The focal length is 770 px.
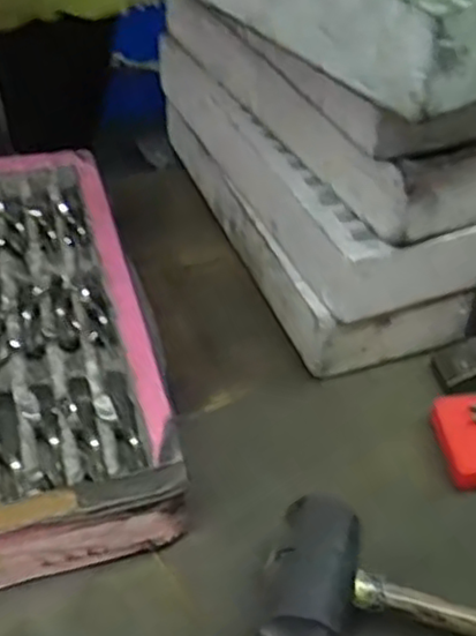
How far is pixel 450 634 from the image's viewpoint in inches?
23.88

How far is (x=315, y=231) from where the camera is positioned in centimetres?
78.0

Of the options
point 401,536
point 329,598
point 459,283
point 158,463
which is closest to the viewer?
point 329,598

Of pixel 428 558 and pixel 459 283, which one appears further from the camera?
pixel 459 283

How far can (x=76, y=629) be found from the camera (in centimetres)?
63.2

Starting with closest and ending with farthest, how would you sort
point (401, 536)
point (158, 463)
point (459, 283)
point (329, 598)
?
point (329, 598), point (158, 463), point (401, 536), point (459, 283)

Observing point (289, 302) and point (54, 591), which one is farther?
point (289, 302)

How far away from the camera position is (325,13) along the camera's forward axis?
1.836 ft

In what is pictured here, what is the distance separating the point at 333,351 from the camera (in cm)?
82.2

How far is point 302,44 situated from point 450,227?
0.25 m

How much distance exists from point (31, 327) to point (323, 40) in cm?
45.7

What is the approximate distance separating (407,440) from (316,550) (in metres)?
0.22

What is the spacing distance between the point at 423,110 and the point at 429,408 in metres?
0.37

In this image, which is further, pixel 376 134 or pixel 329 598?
pixel 376 134

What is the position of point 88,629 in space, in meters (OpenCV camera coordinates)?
(-0.118, 0.249, 0.632)

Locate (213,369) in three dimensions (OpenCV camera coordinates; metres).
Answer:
(-0.025, 0.058, 0.866)

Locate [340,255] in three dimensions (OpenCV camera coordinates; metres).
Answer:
(0.101, -0.060, 0.742)

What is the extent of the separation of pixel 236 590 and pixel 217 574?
0.075 feet

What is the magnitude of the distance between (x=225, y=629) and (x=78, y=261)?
1.440ft

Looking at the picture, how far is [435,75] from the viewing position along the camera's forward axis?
0.52 m

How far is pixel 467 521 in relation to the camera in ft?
2.35

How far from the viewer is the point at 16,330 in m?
0.83

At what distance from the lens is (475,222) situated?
0.77 metres
